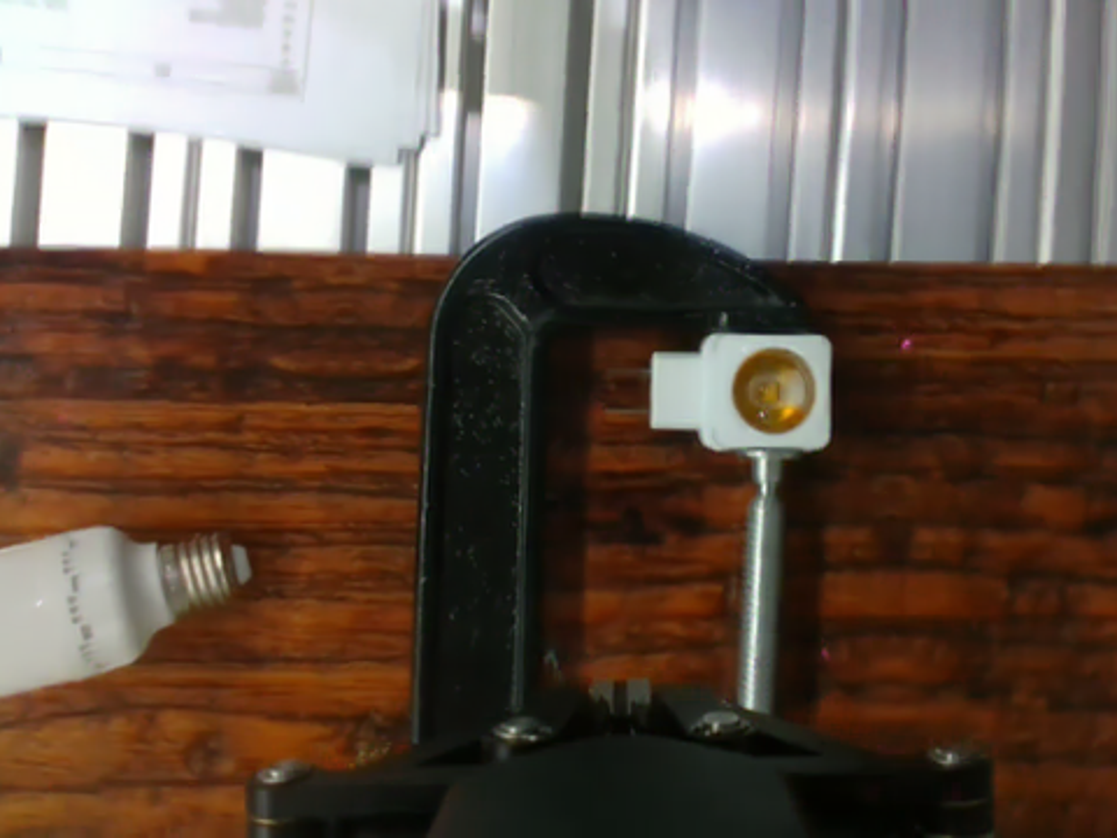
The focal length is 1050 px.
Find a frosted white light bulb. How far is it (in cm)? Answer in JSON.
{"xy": [54, 606], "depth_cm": 33.7}
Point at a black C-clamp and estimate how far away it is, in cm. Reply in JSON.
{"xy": [571, 268], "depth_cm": 38.1}
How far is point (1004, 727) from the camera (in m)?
0.401
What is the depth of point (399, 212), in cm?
39.4
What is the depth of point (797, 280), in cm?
39.8
